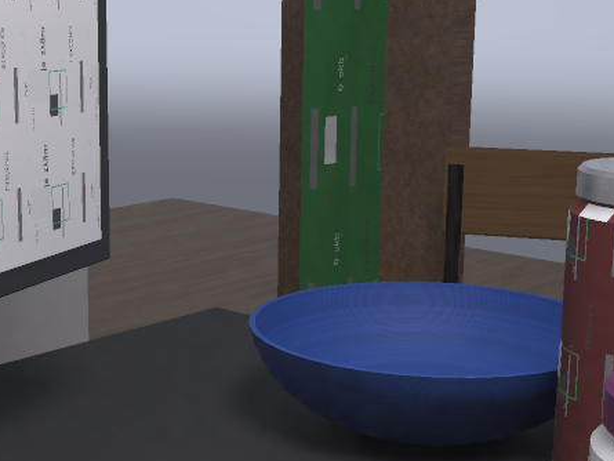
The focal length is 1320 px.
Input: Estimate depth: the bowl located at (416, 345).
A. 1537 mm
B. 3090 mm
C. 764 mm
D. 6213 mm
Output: C.
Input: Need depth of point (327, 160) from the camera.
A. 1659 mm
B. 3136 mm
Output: A.
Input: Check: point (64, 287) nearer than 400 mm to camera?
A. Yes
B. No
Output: B.
